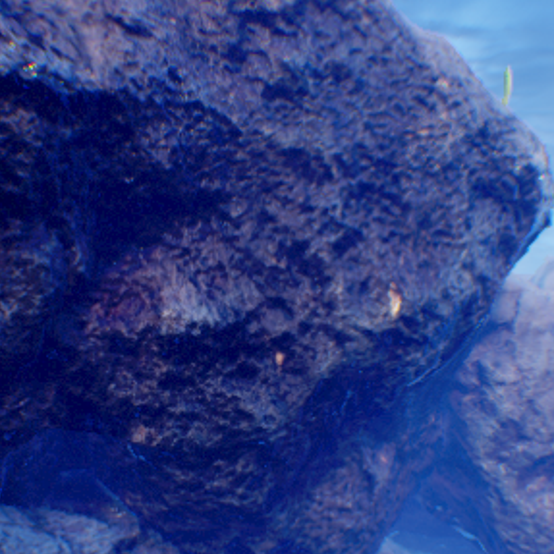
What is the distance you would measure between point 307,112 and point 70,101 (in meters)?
1.89

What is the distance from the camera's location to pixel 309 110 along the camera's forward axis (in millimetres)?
4862

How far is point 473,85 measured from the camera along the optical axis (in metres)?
5.75

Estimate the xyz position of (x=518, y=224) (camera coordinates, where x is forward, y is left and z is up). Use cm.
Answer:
(605, -212, 39)

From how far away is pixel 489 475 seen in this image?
291 inches

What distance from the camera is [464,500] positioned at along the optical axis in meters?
7.99

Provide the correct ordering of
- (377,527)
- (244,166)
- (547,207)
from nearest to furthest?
(244,166) → (547,207) → (377,527)

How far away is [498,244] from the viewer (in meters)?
5.96

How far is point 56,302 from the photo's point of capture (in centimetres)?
380

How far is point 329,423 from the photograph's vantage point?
540 centimetres

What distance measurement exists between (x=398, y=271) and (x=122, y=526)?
3.13 m

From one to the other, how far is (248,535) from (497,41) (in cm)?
1532

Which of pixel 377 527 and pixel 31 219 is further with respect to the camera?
pixel 377 527

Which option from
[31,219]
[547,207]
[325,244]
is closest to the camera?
[31,219]

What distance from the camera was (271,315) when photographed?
4.66 meters

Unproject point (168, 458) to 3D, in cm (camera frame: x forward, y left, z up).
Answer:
(463, 86, -144)

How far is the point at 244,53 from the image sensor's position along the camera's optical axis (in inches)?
184

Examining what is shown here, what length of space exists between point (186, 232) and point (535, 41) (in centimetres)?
1543

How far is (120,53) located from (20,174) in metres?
1.01

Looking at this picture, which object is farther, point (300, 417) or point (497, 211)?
point (497, 211)

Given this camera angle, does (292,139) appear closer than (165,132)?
No

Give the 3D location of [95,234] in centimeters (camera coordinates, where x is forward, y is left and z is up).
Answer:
(425, 127, 27)

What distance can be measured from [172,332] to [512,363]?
15.8 ft
